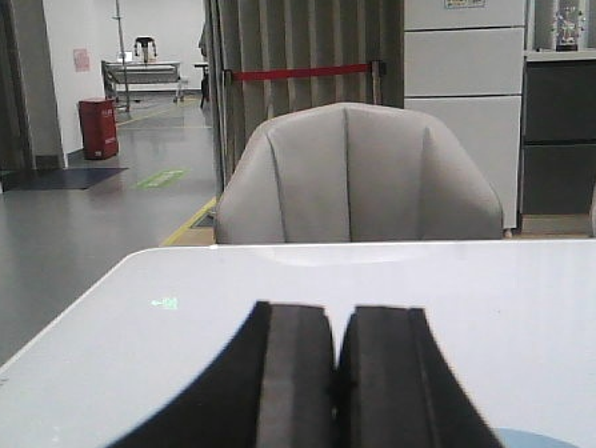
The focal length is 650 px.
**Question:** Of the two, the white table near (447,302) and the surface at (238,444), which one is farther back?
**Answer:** The white table near (447,302)

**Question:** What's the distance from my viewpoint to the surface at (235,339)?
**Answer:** Approximately 102 millimetres

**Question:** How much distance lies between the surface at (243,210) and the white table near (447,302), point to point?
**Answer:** Approximately 483 millimetres

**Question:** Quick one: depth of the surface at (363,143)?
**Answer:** Approximately 1189 millimetres

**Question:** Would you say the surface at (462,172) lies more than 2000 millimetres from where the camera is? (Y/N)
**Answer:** N

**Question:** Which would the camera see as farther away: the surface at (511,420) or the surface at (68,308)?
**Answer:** The surface at (68,308)

